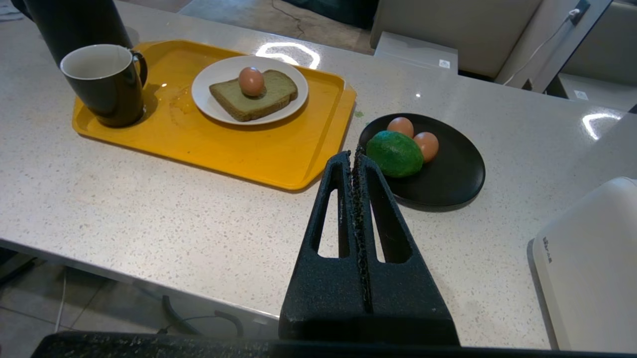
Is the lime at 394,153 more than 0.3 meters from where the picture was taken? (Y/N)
Y
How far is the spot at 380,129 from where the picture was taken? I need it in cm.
54.4 centimeters
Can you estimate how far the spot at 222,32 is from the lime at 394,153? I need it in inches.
20.5 inches
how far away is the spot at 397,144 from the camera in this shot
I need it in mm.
444 millimeters
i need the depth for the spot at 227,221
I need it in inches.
16.5 inches
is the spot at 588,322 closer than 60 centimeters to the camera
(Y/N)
Y
